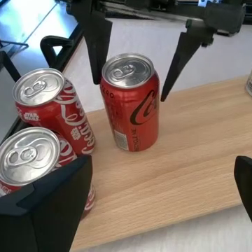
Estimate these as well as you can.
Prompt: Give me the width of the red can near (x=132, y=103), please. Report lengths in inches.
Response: It's about 2.4 in across.

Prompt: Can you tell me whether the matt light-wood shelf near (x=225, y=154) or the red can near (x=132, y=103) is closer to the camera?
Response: The red can is nearer.

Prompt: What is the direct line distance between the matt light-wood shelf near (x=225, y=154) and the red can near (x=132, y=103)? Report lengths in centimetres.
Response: roughly 15.4 cm

